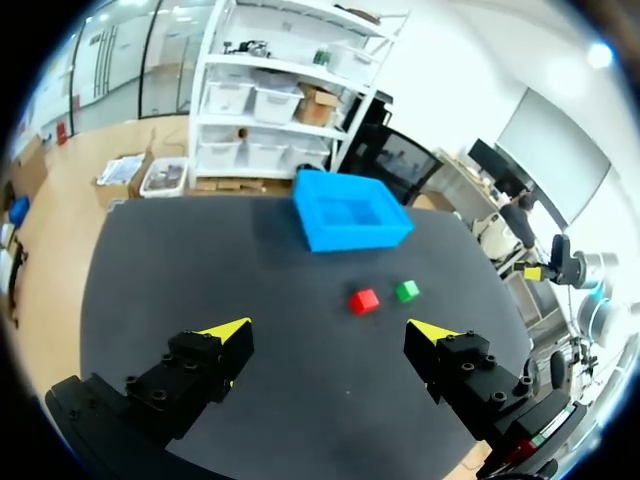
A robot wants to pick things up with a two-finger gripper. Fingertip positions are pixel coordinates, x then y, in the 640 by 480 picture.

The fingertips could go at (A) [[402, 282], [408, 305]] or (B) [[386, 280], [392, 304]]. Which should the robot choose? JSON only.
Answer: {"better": "A", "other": "misses"}

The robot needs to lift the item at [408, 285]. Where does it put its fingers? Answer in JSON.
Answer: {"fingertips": [[400, 280], [410, 307]]}

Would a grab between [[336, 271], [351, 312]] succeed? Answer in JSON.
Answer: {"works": false, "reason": "slips"}

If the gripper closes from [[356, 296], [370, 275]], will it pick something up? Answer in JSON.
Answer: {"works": false, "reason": "finger_hits_object"}

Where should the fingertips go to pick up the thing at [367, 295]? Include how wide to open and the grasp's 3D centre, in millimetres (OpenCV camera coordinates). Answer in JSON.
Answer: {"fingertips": [[355, 283], [372, 324]], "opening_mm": 78, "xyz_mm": [58, 98, 340]}

